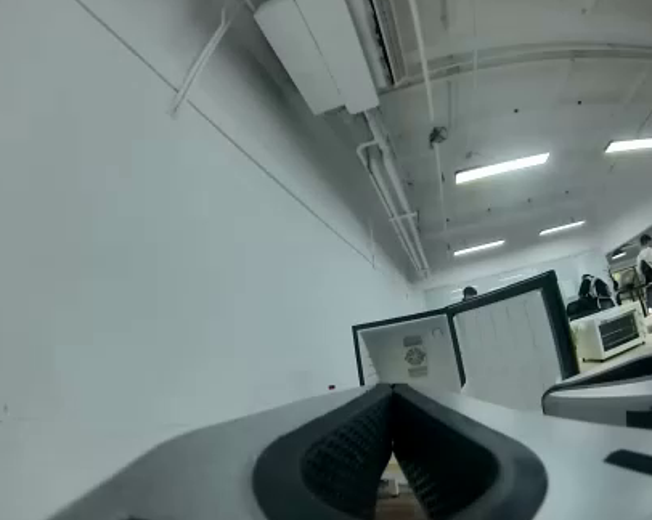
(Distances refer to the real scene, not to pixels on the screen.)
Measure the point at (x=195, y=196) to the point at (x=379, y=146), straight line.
1.74 m
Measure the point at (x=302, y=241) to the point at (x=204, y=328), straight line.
0.89 m
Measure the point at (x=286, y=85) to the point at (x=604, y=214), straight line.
6.64 m
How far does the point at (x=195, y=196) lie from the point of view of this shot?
0.93 m
